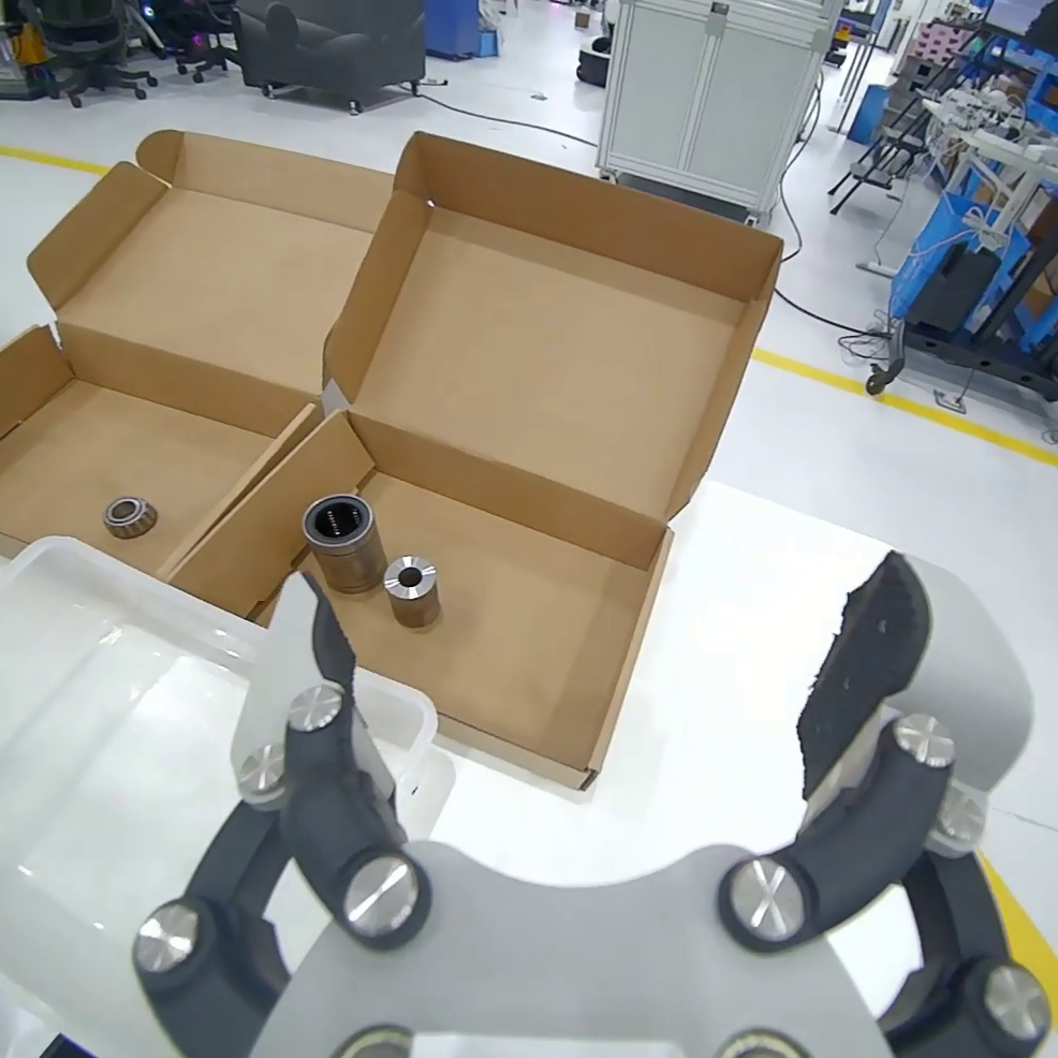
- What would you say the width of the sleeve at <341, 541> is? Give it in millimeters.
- Close to 49 millimeters.
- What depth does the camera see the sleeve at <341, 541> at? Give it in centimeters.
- Close to 37.6 centimeters.
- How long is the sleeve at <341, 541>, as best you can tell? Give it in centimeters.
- Somewhere around 8.4 centimeters.
